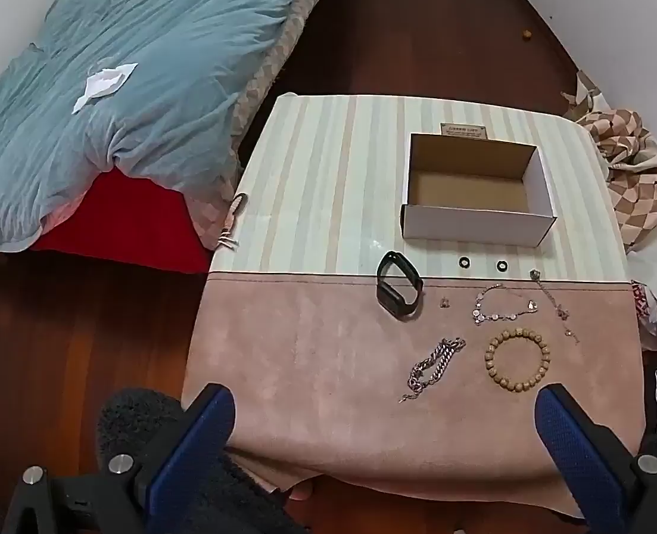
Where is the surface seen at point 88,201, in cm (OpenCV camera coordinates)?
(-49.7, -13.6, 62.5)

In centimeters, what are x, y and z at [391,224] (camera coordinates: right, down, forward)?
(8.1, -5.5, 46.6)

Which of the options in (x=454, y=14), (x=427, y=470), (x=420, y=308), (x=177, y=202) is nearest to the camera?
(x=427, y=470)

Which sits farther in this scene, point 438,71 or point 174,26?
point 438,71

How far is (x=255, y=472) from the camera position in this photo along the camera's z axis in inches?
14.63

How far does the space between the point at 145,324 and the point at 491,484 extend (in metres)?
0.951

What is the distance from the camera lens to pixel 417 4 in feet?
5.455

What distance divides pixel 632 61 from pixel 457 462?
1.325 m

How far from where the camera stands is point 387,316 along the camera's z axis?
1.350ft

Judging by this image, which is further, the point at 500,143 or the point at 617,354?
the point at 500,143

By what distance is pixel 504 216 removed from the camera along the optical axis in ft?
1.230

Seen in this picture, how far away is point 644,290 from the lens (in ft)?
1.955

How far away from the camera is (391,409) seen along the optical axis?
0.362m

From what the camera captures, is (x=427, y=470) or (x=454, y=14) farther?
(x=454, y=14)

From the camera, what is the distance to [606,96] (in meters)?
0.978

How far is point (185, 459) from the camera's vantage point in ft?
0.255

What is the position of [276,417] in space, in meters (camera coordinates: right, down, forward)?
(-0.061, 0.163, 0.376)

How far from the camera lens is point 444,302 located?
405 millimetres

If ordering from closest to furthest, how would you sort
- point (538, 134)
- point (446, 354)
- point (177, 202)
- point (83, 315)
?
1. point (446, 354)
2. point (538, 134)
3. point (177, 202)
4. point (83, 315)

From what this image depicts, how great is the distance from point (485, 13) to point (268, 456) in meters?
2.244

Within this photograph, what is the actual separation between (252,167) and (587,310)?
521 millimetres

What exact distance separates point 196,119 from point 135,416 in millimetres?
417

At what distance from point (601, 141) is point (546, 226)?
64.8 cm
